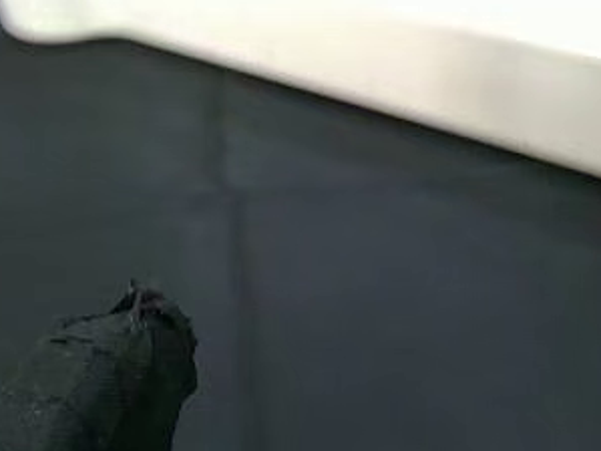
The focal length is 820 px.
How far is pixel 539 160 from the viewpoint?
0.797 feet

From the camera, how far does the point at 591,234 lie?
21.4cm

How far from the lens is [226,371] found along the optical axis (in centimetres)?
19.2

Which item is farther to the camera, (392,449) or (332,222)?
(332,222)

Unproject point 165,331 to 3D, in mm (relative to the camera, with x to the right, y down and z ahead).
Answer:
(-15, 12, 96)

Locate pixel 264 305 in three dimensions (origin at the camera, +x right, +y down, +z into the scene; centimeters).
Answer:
(-0.9, 2.0, 20.7)

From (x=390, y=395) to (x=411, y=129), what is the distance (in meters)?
0.105

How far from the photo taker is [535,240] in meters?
0.215

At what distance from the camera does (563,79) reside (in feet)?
0.699

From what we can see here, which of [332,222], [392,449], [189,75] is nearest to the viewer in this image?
[392,449]

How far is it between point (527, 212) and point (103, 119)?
14.2 centimetres

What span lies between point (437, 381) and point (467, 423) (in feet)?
0.043

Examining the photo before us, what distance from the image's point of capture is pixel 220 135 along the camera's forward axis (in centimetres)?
26.6

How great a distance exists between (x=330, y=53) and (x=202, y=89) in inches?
2.11

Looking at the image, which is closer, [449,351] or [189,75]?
[449,351]

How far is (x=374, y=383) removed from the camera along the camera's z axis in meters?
0.186

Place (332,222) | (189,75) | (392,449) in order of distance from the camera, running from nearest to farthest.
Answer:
1. (392,449)
2. (332,222)
3. (189,75)

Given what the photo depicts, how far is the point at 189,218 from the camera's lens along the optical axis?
236mm

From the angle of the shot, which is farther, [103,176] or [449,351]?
[103,176]

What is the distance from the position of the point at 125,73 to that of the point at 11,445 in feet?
0.807

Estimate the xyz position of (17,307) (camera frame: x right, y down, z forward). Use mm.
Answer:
(-70, 21, 215)

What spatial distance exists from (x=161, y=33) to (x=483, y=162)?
127 mm

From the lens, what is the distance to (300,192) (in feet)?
0.789
